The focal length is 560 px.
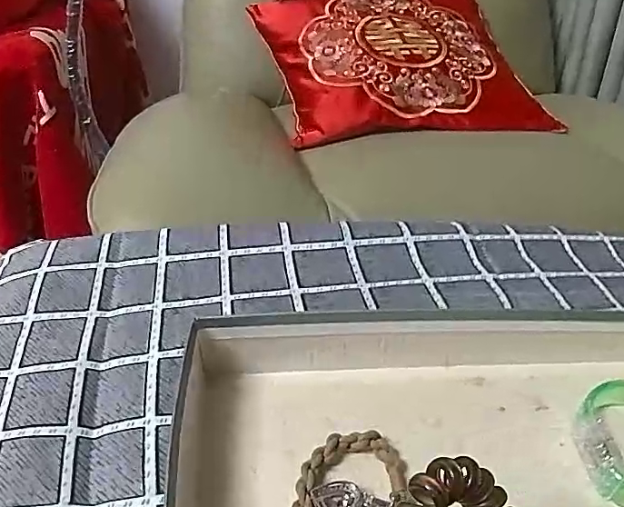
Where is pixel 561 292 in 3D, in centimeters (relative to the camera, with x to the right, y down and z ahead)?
(15.4, 2.0, 32.5)

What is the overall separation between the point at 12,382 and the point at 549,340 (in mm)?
273

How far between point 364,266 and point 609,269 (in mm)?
175

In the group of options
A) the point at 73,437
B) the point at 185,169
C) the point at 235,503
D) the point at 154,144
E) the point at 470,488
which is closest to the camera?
the point at 470,488

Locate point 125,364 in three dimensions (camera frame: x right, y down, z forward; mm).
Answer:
(-95, 51, 269)

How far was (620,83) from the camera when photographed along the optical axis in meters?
1.049

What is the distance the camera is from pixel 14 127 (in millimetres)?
653

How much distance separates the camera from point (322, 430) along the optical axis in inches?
9.02

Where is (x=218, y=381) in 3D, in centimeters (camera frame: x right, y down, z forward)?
(-4.3, 5.6, 24.7)

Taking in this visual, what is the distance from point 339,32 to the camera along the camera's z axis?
84.8cm

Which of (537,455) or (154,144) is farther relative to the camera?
(154,144)

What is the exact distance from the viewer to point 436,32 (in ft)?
2.851

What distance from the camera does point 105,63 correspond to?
1.105 metres

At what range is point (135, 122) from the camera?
2.322 ft

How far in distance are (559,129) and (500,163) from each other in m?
0.207

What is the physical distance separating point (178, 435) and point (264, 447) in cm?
4.4

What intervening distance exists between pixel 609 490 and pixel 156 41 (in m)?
1.491

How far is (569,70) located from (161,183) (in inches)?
40.26

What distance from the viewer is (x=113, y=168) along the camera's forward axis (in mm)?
607

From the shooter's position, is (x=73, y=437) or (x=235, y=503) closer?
(x=235, y=503)

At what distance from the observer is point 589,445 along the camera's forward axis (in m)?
0.210

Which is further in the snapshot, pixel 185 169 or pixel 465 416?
pixel 185 169

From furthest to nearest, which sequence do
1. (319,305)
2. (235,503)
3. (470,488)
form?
1. (319,305)
2. (235,503)
3. (470,488)
